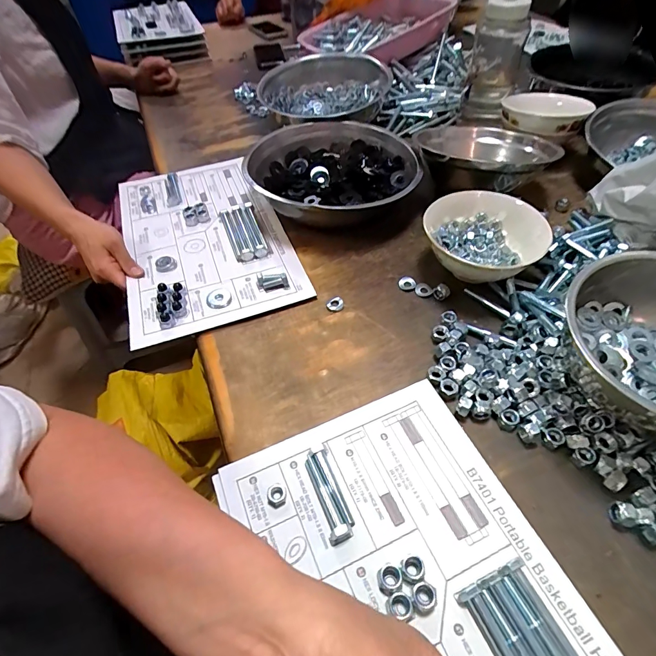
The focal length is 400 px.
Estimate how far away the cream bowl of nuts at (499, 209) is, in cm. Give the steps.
Endpoints: (423, 230), (552, 231)
Actual size ≈ 16.4 cm
Apparent size = sqrt((552 - 423)^2 + (231 - 230)^2) = 129 px
Distance from the camera = focal length * actual size / apparent size = 400 * 16.4 / 129 = 50.9 cm
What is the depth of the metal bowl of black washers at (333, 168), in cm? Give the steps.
Endpoints: (242, 171), (425, 171)
Actual size ≈ 28.6 cm
Apparent size = 425 - 242 = 183 px
Distance from the camera = focal length * actual size / apparent size = 400 * 28.6 / 183 = 62.5 cm
